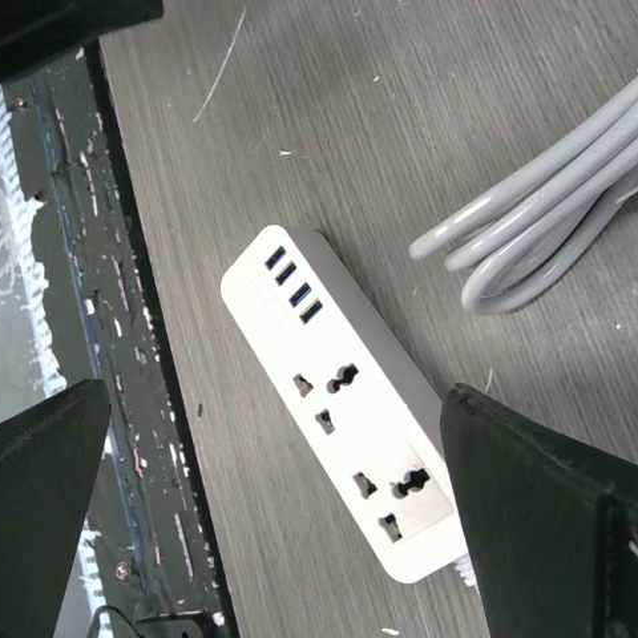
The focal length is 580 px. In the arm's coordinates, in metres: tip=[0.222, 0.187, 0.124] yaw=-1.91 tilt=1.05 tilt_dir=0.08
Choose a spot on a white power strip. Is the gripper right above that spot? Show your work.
White power strip: pixel (360, 398)
Spot straight below the gripper: (421, 378)
Offset right in the image ~ -0.020 m
Offset up in the image ~ -0.007 m
Image right, in the arm's axes = (cos(yaw), sin(yaw)) = (cos(-1.91), sin(-1.91)) = (-0.333, -0.943)
Image up, in the arm's axes = (-sin(yaw), cos(yaw)) = (0.943, -0.333)
Move = offset right * image right + offset up * image up = -0.020 * (-0.333, -0.943) + (-0.007) * (0.943, -0.333) = (0.000, 0.021) m
Target = tip + move = (0.222, 0.187) + (0.000, 0.021) = (0.222, 0.208) m
Length of the move = sqrt(0.000**2 + 0.021**2) = 0.021 m
Lined up (within 0.02 m)? 0.021 >= 0.02, so no
